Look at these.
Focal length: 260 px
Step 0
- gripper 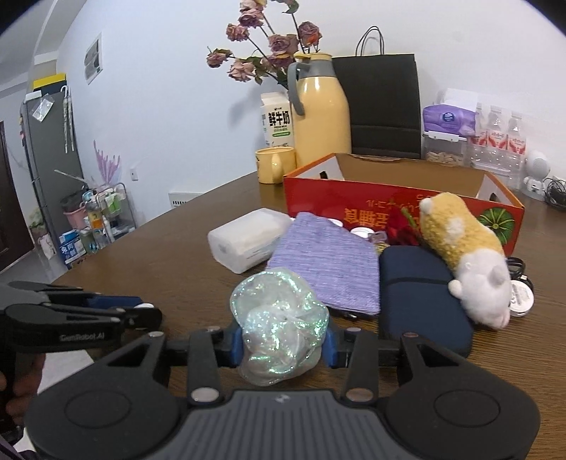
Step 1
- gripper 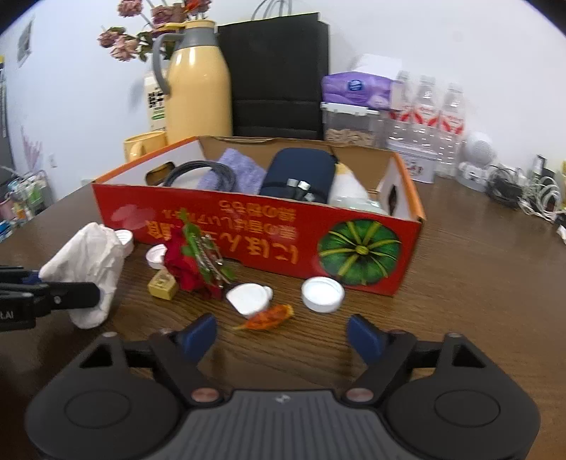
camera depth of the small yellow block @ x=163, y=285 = 7.5in
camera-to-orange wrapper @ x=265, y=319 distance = 6.7in
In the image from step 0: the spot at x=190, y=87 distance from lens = 37.3in
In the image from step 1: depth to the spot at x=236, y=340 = 6.6in
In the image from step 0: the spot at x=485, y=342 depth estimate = 6.3in
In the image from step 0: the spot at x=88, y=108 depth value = 57.2in
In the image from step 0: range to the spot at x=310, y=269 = 8.9in
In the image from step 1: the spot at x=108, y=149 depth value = 34.1in
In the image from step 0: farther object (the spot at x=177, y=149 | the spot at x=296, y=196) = the spot at x=177, y=149
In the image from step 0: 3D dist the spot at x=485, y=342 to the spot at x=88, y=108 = 100.1in
